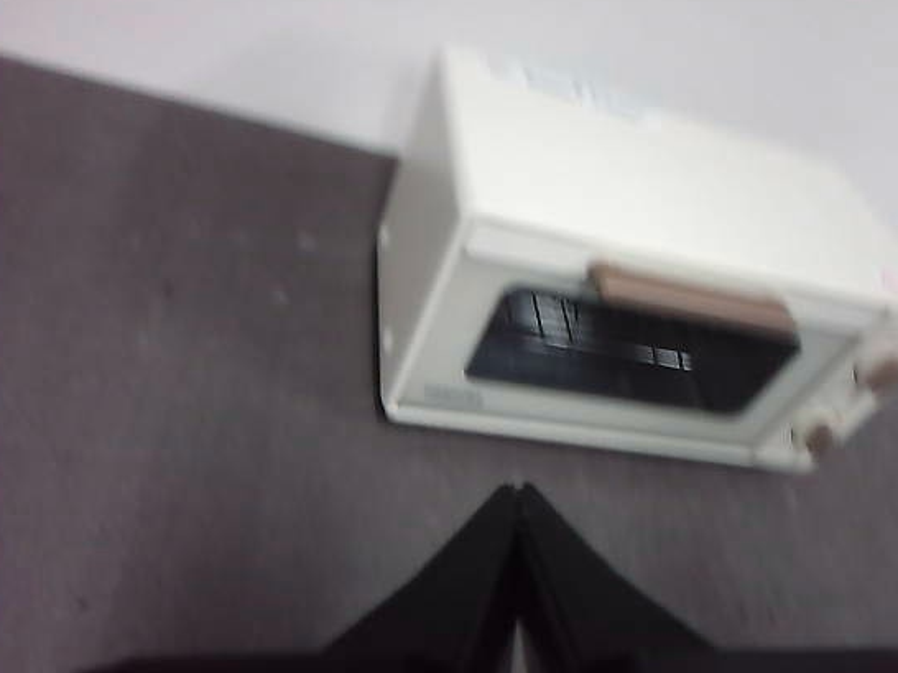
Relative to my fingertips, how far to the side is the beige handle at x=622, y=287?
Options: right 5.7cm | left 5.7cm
right 5.7cm
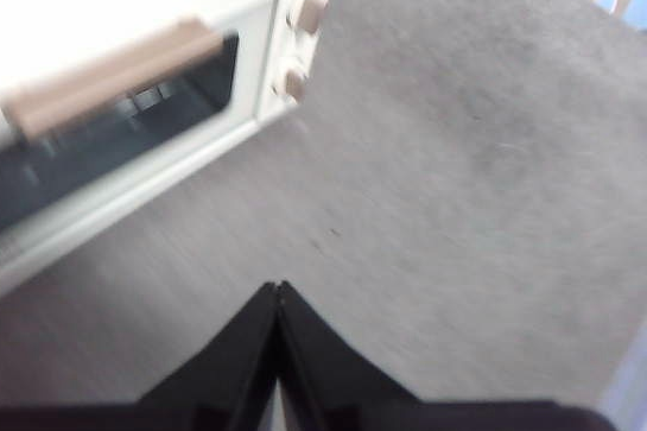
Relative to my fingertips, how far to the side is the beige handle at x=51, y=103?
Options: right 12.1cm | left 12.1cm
left 12.1cm
